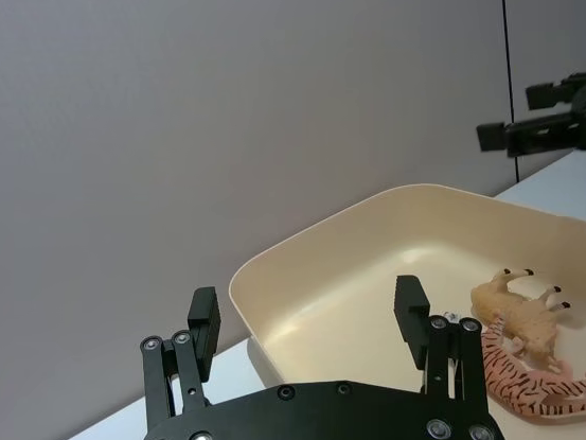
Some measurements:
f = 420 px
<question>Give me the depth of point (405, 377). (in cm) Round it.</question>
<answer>33</answer>
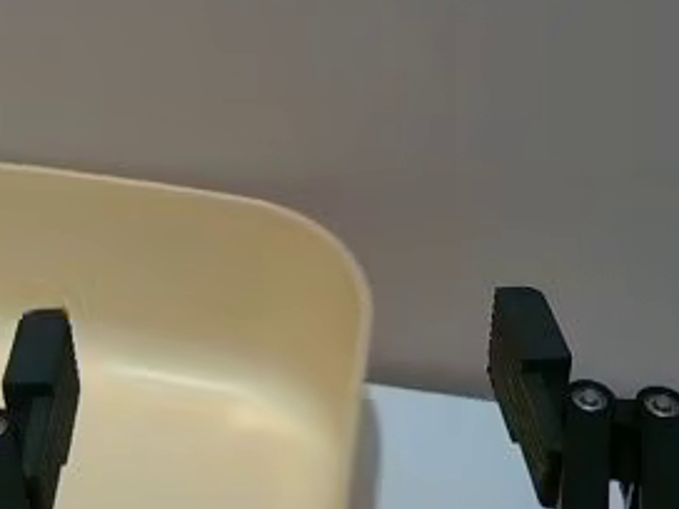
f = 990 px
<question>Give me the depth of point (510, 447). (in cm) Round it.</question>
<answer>38</answer>
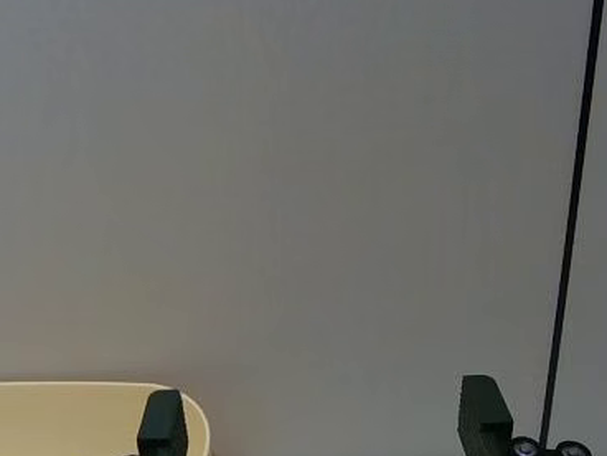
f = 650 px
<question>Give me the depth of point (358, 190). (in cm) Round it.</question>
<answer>33</answer>
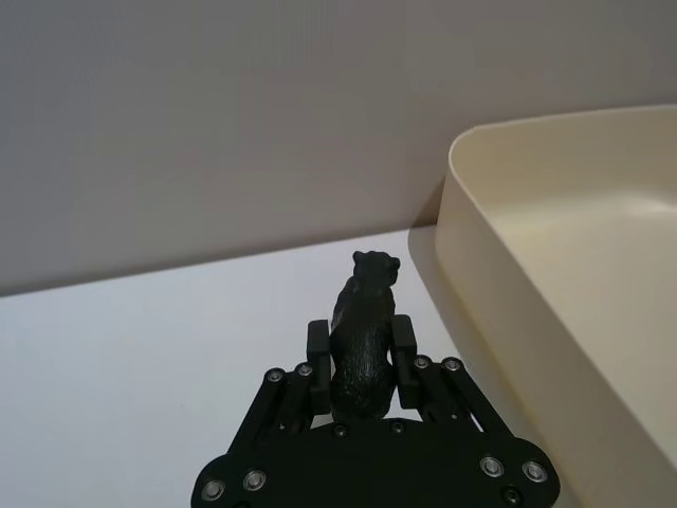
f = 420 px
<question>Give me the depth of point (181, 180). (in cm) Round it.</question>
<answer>25</answer>
